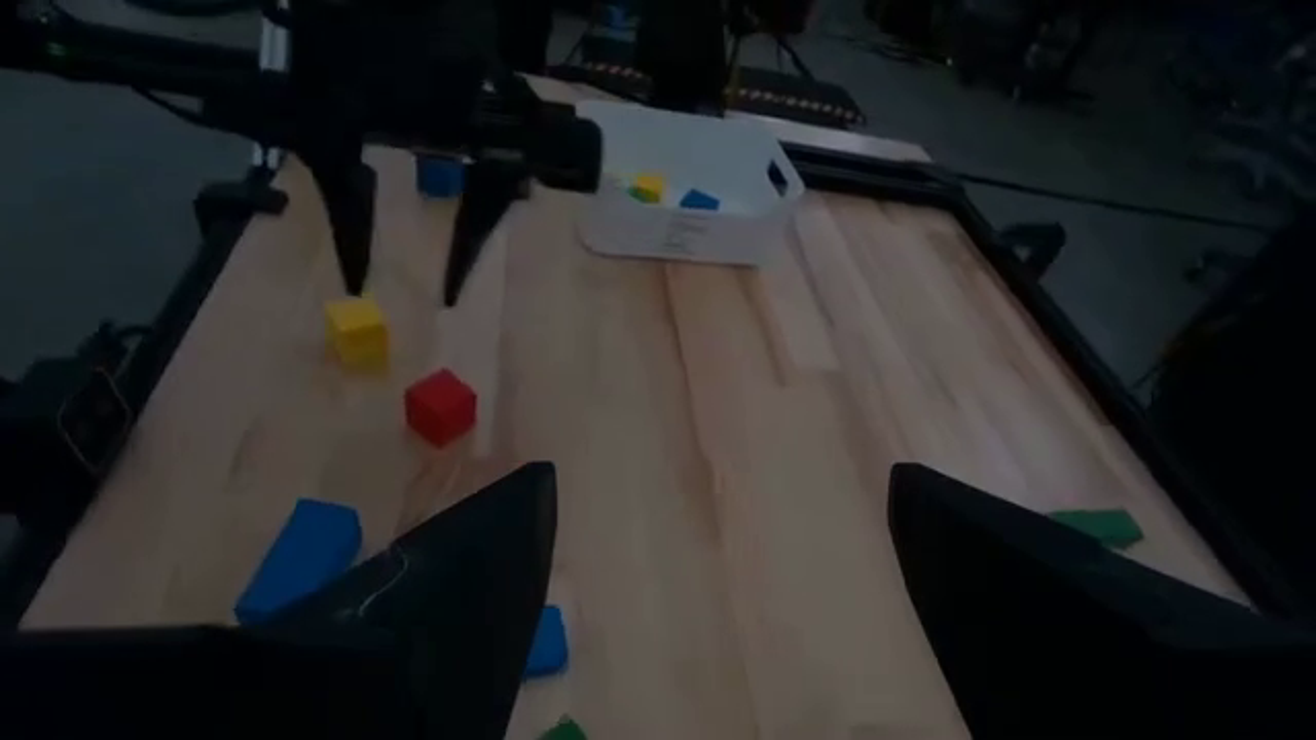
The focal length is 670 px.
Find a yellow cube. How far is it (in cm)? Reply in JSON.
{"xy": [354, 327], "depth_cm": 42.3}
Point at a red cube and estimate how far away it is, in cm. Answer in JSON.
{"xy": [439, 403], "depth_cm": 39.4}
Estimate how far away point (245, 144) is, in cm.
62.6
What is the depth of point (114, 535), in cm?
32.4
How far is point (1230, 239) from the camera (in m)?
3.454
